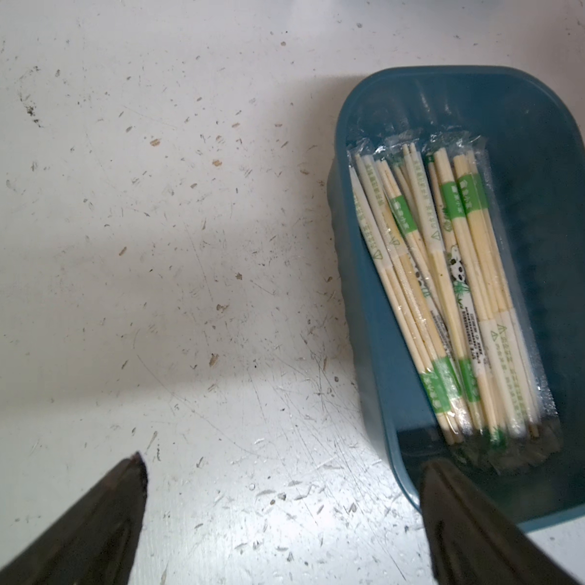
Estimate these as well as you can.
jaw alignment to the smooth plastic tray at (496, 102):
right 147mm, up 95mm
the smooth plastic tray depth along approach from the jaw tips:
195mm
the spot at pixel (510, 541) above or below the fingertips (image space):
below
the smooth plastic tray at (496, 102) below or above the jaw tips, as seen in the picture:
above
